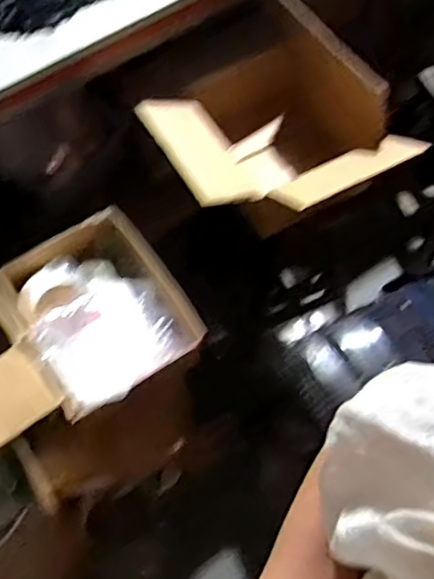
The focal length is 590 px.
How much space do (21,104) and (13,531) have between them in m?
0.907

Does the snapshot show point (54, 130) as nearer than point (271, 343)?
Yes

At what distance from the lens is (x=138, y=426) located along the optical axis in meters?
1.429

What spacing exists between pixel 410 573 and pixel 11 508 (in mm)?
1205

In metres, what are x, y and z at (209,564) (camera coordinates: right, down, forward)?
(-0.018, 0.647, 1.348)

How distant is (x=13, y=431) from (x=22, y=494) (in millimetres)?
461

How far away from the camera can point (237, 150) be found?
1.257 meters

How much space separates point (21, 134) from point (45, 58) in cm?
42.0

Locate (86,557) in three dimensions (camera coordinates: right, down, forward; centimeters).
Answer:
(-30.3, 62.1, 131.1)

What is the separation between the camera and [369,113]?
39.79 inches

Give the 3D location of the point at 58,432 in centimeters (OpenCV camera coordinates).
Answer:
(-36.8, 33.2, 133.2)

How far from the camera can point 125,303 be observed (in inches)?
42.31

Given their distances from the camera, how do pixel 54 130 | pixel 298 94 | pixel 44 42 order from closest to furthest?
pixel 44 42 → pixel 298 94 → pixel 54 130

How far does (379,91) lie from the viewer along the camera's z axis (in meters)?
0.976

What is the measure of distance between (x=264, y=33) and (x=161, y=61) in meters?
0.223

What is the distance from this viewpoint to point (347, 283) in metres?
1.450

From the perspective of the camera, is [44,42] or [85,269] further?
[85,269]

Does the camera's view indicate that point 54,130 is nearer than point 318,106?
No

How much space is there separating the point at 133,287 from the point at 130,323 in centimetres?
6.8

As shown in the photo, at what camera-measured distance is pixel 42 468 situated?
4.258 ft

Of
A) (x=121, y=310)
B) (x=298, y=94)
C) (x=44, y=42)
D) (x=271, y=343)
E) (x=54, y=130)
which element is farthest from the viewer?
(x=271, y=343)

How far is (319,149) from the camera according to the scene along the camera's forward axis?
125.1cm

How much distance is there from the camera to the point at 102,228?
107.5 cm
